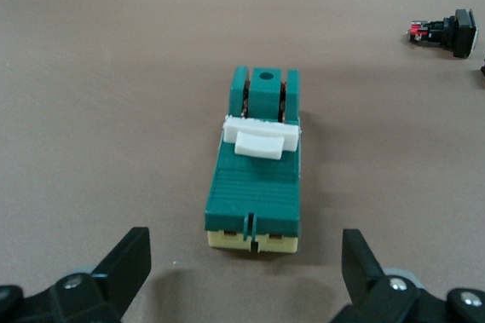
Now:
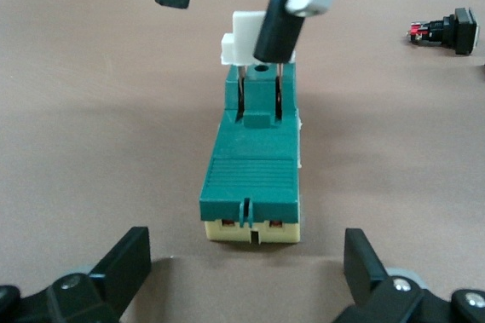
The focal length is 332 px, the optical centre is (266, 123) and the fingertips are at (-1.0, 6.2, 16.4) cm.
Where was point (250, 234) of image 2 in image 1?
[250, 244]
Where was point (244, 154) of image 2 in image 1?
[247, 166]
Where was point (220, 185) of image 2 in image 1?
[224, 197]
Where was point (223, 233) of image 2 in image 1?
[225, 241]
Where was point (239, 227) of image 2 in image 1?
[241, 238]
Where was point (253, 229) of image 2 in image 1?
[254, 240]
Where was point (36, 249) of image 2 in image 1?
[41, 250]
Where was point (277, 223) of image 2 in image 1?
[277, 235]
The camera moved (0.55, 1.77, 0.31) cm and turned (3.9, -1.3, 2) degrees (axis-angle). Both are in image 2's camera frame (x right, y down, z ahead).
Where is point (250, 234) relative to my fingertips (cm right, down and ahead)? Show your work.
Same point in image 1: (250, 244)
Lens distortion: small
Without the rotation = (250, 244) rotated by (-3.9, 1.3, -2) degrees = (262, 271)
Parallax in y = 271 − 234 = 37 px
Pixels from centre = 271 − 123 = 148 px
Depth = (focal length × move down − pixels from centre × move ahead) / parallax = (332 × 1.77 − 148 × 0.31) / 37 = (587.64 − 45.88) / 37 = 541.76 / 37 = 14.6 cm
Right of the camera = (x − centre x) × depth / focal length = (250 − 266) × 14.6 / 332 = -0.7 cm
Down from the camera = (y − centre y) × depth / focal length = (234 − 123) × 14.6 / 332 = 4.9 cm
From the fingertips = (right, down, depth) − fingertips = (-0.7, 4.9, 14.6) − (-1.0, 6.2, 16.4) = (0.3, -1.3, -1.8) cm
If I closed now, would that point be between the fingertips? maybe
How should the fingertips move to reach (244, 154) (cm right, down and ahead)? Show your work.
Same point in image 1: (247, 166)
Lens distortion: small
Without the rotation = (247, 166) rotated by (-3.9, 1.3, -2) degrees = (256, 190)
Parallax in y = 190 − 154 = 36 px
Pixels from centre = 190 − 123 = 67 px
Depth = (focal length × move down − pixels from centre × move ahead) / parallax = (332 × 1.77 − 67 × 0.31) / 36 = (587.64 − 20.77) / 36 = 566.87 / 36 = 15.7 cm
Right of the camera = (x − centre x) × depth / focal length = (244 − 266) × 15.7 / 332 = -1.0 cm
Down from the camera = (y − centre y) × depth / focal length = (154 − 123) × 15.7 / 332 = 1.5 cm
From the fingertips = (right, down, depth) − fingertips = (-1.0, 1.5, 15.7) − (-1.0, 6.2, 16.4) = (0.0, -4.7, -0.7) cm
If I closed now, would that point be between the fingertips? no
